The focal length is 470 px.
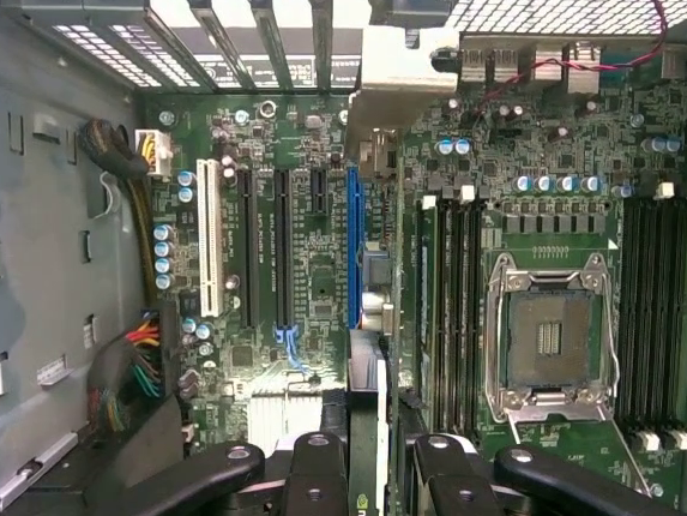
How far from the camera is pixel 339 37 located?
188 millimetres

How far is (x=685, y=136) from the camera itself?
0.274 meters

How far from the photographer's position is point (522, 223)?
0.273 metres

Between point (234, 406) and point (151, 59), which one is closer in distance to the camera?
point (151, 59)

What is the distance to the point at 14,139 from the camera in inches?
6.45

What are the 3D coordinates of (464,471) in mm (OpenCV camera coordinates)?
(25, 43, 95)

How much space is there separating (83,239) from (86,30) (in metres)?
0.087

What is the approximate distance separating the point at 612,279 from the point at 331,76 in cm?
20.2

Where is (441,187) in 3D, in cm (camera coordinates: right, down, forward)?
(5.4, -3.8, 25.6)

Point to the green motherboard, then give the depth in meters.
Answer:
(312, 276), 0.274 meters

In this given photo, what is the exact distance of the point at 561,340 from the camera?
11.03 inches

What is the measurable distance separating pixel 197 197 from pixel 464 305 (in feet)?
0.543

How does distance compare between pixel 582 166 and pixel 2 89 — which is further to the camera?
pixel 582 166

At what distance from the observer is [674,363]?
0.282 m

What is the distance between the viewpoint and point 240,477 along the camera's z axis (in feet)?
0.300

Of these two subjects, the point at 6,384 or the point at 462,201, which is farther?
the point at 462,201

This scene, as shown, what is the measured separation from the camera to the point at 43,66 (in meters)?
0.179

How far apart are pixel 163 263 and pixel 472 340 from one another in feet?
0.600
